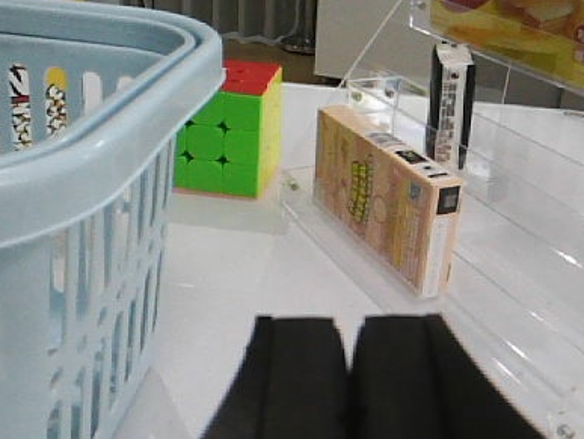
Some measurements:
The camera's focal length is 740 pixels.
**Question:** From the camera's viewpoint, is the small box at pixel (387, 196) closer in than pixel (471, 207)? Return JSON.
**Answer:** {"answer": true}

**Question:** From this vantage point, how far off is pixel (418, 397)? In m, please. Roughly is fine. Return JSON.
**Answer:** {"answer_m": 0.09}

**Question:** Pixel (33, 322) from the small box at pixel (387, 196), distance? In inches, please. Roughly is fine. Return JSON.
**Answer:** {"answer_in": 12}

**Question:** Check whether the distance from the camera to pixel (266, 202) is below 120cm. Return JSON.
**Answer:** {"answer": true}

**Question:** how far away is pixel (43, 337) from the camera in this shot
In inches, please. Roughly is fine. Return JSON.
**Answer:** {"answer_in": 10}

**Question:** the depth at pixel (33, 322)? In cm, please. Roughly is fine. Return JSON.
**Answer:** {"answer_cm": 24}

